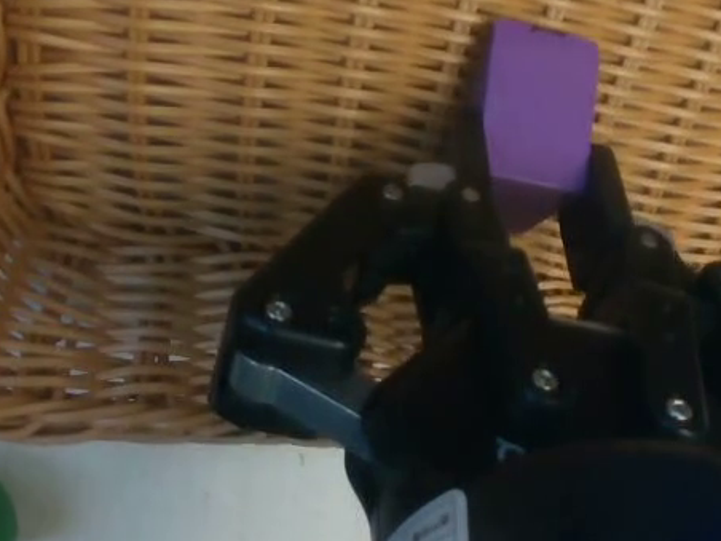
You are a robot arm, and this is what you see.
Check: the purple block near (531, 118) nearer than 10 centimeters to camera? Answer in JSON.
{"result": false}

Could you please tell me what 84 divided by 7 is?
84 divided by 7 is 12.

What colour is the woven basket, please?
The woven basket is a light golden brown.

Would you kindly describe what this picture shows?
A black robotic gripper is holding a purple block over a woven wicker basket, with a pale surface visible below.

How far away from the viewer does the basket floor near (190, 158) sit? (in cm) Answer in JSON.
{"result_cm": 25.7}

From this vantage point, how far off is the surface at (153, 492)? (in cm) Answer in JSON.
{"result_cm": 33.4}

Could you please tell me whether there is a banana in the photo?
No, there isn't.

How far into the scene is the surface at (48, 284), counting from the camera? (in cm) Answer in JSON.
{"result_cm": 25.5}

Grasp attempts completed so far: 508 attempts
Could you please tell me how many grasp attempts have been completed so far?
508 attempts

